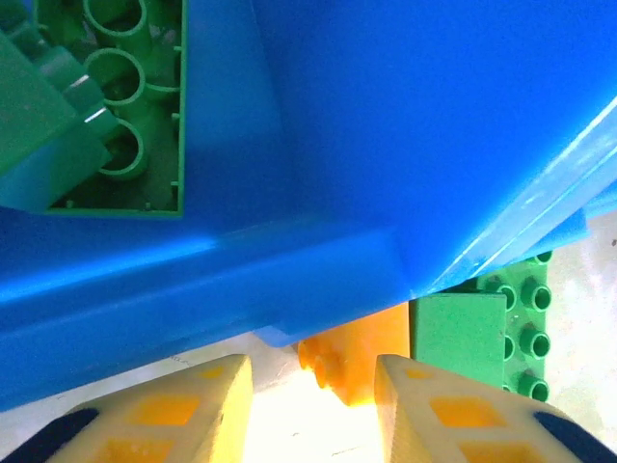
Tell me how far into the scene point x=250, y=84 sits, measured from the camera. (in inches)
4.6 in.
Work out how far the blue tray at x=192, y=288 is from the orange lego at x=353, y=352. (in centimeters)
5.1 cm.
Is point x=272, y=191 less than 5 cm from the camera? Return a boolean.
False
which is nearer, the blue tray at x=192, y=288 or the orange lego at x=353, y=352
The blue tray.
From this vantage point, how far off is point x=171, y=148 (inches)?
3.7 in.
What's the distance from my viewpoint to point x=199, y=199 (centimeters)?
11.1 cm.
